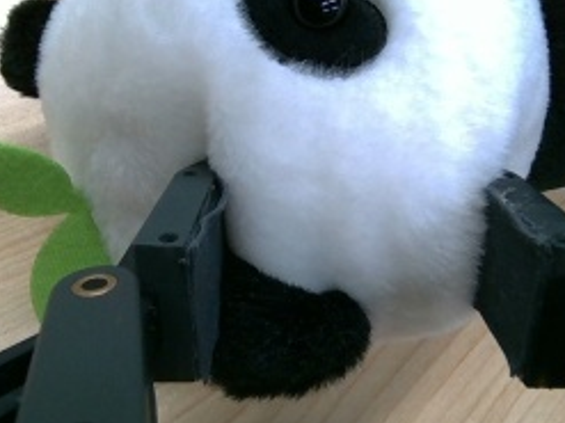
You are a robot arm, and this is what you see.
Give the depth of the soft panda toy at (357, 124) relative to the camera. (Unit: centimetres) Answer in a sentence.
From where the picture was taken, the soft panda toy at (357, 124) is about 9.9cm away.
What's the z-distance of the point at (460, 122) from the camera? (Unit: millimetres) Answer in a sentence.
From the viewpoint of this photo, the point at (460, 122) is 98mm away.
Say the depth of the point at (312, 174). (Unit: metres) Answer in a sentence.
The range from the camera to the point at (312, 174) is 0.102m.
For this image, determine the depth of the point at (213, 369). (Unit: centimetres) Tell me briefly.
Measured from the camera, the point at (213, 369) is 9.4cm away.
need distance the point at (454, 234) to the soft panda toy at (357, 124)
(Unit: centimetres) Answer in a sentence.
Taking depth into account, the point at (454, 234) and the soft panda toy at (357, 124) are 2.9cm apart.
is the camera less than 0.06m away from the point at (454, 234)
no
